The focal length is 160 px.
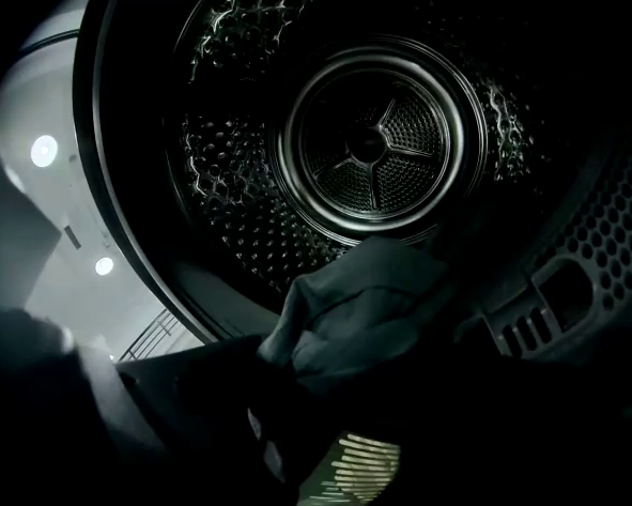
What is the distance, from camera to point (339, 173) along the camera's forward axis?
1.473ft

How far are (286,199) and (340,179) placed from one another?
0.184 meters

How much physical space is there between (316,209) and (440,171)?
374mm

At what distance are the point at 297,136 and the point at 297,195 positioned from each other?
0.600 ft

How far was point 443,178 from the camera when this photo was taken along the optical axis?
1.049 feet

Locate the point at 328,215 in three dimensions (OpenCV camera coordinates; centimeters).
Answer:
(4.1, -12.2, 51.4)

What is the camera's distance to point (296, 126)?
16.16 inches

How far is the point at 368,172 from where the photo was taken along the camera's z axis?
410mm

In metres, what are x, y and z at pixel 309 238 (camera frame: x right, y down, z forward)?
(-0.020, -0.046, 0.494)

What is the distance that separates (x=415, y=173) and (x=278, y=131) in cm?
41.0

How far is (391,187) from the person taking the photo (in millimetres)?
403

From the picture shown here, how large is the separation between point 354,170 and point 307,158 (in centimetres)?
15.3

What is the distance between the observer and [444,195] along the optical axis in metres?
0.327

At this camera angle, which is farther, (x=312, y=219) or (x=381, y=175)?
(x=312, y=219)

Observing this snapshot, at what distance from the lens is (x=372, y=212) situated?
18.29 inches

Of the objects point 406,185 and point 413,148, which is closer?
point 413,148

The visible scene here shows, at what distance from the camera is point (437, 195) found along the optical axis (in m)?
0.339

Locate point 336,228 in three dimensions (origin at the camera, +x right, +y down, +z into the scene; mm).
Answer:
(65, -79, 512)

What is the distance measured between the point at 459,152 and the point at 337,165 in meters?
0.328

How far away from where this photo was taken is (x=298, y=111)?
38.0 centimetres
